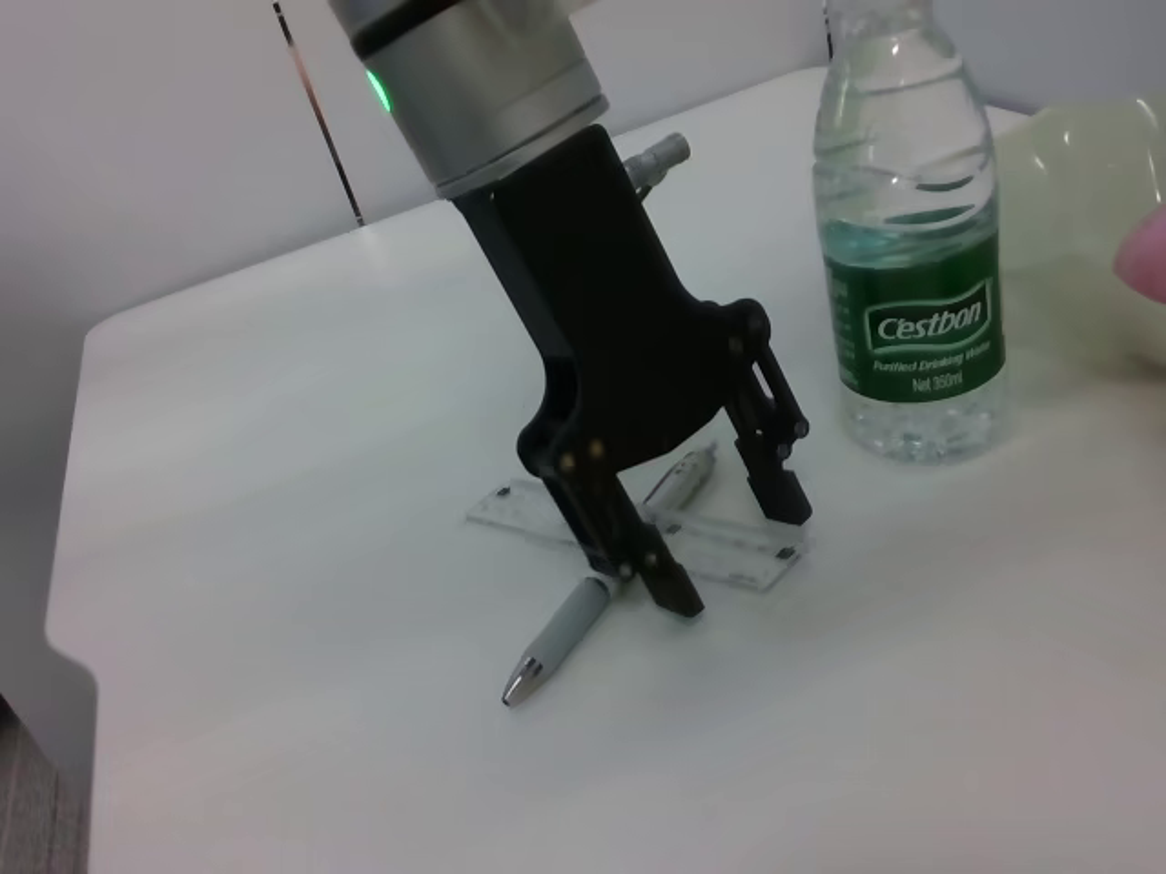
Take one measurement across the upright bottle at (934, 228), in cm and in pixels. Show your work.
Real size ~ 5.7 cm
Edges: (818, 236), (998, 225)
Apparent size = sqrt((998 - 818)**2 + (236 - 225)**2) = 180 px
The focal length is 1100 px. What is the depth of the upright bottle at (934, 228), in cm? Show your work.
Distance from the camera = focal length * real size / apparent size = 1100 * 5.7 / 180 = 34.8 cm
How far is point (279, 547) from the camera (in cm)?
46.9
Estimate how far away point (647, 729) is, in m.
0.328
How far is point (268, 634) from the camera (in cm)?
41.6
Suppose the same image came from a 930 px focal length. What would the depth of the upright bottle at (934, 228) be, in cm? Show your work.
Distance from the camera = focal length * real size / apparent size = 930 * 5.7 / 180 = 29.4 cm
